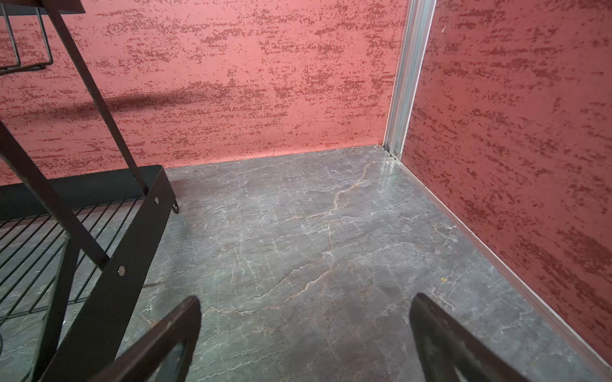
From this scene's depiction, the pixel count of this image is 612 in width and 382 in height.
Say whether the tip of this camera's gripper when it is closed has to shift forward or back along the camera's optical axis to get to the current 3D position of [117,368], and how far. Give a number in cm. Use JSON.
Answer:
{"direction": "back", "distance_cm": 3.3}

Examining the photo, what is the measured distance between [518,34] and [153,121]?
559 mm

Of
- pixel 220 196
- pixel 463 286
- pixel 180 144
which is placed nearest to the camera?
pixel 463 286

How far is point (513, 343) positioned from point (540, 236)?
136 millimetres

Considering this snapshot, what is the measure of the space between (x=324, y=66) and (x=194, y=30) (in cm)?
22.5

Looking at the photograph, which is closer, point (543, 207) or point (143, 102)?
point (543, 207)

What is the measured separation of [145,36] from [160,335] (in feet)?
1.406

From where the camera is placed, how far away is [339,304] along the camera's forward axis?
0.210 meters

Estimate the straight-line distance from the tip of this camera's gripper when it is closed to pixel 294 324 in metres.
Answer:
0.125

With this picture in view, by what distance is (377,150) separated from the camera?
1.469 feet

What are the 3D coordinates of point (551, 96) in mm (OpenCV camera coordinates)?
(258, -86, 223)

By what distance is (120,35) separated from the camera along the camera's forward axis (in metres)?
0.335

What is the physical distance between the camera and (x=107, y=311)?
164 mm

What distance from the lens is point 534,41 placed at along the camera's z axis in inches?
9.14

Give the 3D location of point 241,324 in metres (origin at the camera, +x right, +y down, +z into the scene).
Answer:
(-0.057, 0.121, 0.199)

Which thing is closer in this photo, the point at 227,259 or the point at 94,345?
the point at 94,345

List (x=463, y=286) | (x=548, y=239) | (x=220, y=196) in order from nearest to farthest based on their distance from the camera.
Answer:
(x=463, y=286) → (x=548, y=239) → (x=220, y=196)

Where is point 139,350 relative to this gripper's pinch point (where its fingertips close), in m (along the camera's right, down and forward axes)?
(-0.050, -0.002, -0.027)

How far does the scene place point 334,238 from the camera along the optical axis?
27.3 centimetres

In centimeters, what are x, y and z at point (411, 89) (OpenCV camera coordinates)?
(21.8, -18.0, 42.9)

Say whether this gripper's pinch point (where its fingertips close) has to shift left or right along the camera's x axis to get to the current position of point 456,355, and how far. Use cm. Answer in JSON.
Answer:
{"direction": "right", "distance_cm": 4.7}

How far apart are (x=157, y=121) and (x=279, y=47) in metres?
0.264

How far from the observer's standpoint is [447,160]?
1.209ft

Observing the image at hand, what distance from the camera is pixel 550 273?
0.788ft

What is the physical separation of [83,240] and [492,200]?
44.7 centimetres

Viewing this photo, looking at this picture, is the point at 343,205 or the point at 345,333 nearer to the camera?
the point at 345,333

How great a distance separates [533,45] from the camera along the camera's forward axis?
23.3cm
